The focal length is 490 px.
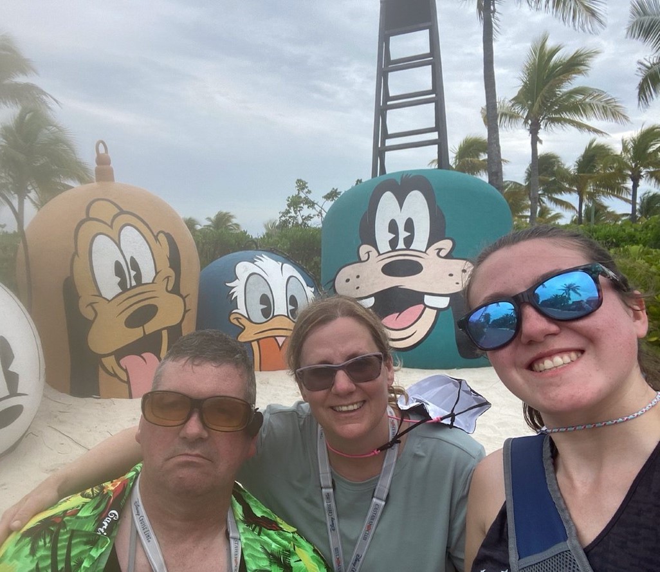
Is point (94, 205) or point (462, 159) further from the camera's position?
point (462, 159)

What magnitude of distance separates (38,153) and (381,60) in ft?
39.1

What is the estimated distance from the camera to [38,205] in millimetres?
9305

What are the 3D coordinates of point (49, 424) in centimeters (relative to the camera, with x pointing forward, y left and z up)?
(448, 258, -127)

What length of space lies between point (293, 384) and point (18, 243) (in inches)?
133

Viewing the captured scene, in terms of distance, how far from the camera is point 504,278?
1.19 metres

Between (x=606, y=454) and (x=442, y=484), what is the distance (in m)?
0.57

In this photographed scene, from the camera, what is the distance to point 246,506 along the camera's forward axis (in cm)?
149

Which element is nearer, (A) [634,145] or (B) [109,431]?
(B) [109,431]

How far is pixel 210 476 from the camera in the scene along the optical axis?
1.36 metres

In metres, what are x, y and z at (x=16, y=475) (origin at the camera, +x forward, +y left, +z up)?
(3.59, 2.32, -1.40)

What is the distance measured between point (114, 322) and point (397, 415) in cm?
409

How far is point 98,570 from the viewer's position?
1.27 meters

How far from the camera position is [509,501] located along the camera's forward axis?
1.12 metres

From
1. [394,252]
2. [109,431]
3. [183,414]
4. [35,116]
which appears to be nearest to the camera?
[183,414]

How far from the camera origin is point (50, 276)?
4801mm

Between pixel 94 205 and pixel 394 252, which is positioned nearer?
pixel 94 205

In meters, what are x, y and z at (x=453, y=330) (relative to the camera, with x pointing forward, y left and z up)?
(6.45, -1.64, -0.59)

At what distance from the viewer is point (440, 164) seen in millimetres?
8984

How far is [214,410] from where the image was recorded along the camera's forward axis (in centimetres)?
142

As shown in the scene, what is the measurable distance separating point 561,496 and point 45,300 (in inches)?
198

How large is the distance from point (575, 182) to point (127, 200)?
32936 millimetres

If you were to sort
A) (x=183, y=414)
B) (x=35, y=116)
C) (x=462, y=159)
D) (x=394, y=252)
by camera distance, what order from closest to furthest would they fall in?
(x=183, y=414) → (x=394, y=252) → (x=35, y=116) → (x=462, y=159)
